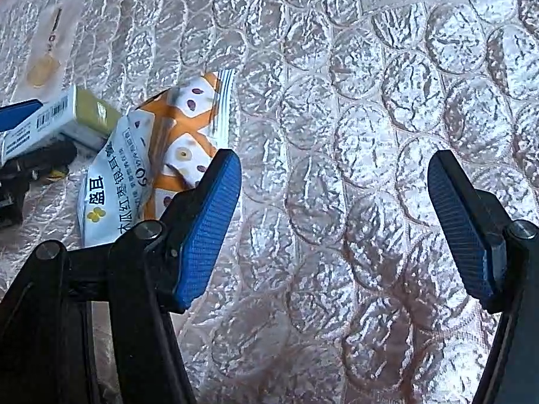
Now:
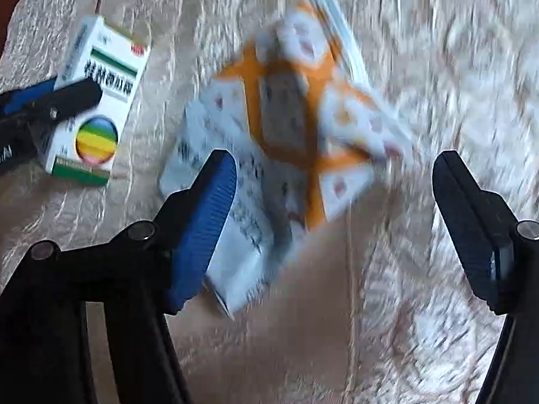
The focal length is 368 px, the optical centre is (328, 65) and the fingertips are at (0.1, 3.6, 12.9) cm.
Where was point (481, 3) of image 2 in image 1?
[315, 8]
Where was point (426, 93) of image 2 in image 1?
[267, 70]
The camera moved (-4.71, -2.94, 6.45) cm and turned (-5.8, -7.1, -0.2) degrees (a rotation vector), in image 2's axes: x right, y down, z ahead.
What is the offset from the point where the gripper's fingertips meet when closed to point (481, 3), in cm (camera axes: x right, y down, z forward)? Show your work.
In image 1: (315, 8)
Lens distortion: too large to triangulate
Estimated depth ≈ 14.7 cm
Right of the camera ≈ 6.5 cm
Down from the camera ≈ -2.7 cm
Offset = (right, down, depth) - fingertips = (6.5, -2.7, 14.7) - (0.1, 3.6, 12.9) = (6.4, -6.3, 1.8) cm
If I closed now, would that point be between the fingertips? no
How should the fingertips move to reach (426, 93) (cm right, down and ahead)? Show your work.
In image 1: (267, 70)
Lens distortion: small
With the camera's turn undone = (267, 70) rotated by (5.8, 7.1, 0.2) degrees = (313, 33)
Parallax in x = 313 - 426 = -113 px
Pixels from centre = 313 - 328 = -15 px
Depth = (focal length × move right - pixels from centre × move ahead) / parallax = (368 × (-4.71) - (-15) × 6.45) / (-113) = (-1733.28 - (-96.75)) / (-113) = -1636.53 / (-113) = 14.5 cm
Right of the camera = (x - centre x) × depth / focal length = (426 - 328) × 14.5 / 368 = 3.9 cm
Down from the camera = (y - centre y) × depth / focal length = (93 - 65) × 14.5 / 368 = 1.1 cm
Offset = (right, down, depth) - fingertips = (3.9, 1.1, 14.5) - (0.1, 3.6, 12.9) = (3.8, -2.5, 1.6) cm
If I closed now, would that point be between the fingertips? no
